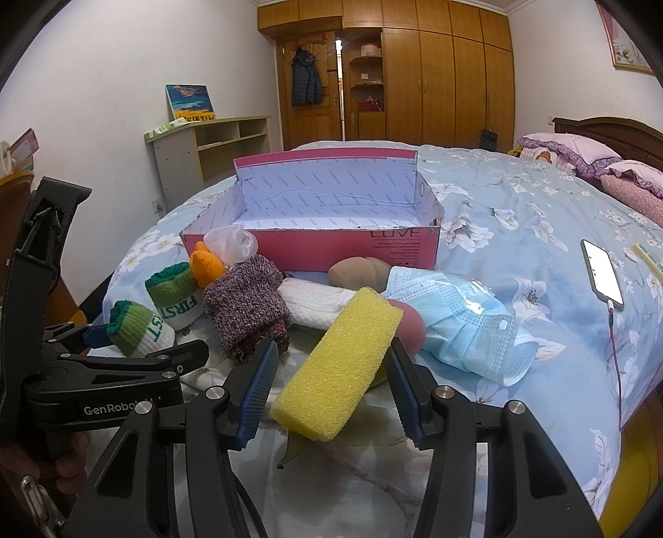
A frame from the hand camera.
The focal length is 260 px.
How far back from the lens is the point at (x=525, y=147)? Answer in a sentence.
The camera is 1160 millimetres from the point at (x=525, y=147).
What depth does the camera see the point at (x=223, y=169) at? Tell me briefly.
1970 millimetres or so.
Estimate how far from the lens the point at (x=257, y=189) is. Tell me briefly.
380 millimetres, roughly.
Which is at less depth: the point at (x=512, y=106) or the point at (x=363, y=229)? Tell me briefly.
The point at (x=363, y=229), by the look of it.
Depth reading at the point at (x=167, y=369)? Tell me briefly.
Looks like 106 millimetres.
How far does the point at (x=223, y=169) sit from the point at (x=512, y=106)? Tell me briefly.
approx 3306 millimetres
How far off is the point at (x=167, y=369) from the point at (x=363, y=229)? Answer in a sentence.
I get 179 millimetres.
